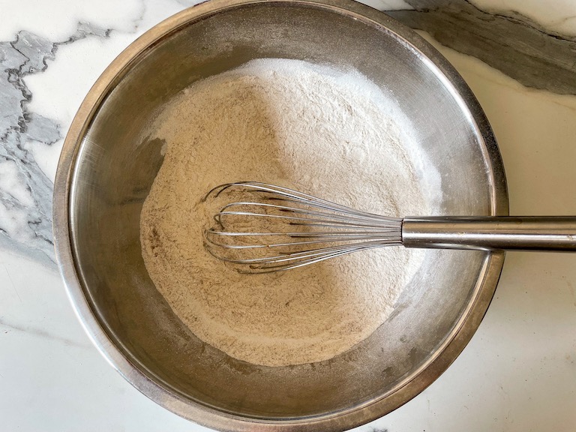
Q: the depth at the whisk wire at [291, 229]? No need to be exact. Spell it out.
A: forty-five centimetres
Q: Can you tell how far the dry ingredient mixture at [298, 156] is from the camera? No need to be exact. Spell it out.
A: forty-five centimetres
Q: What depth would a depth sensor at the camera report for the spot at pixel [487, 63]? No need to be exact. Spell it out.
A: forty-five centimetres
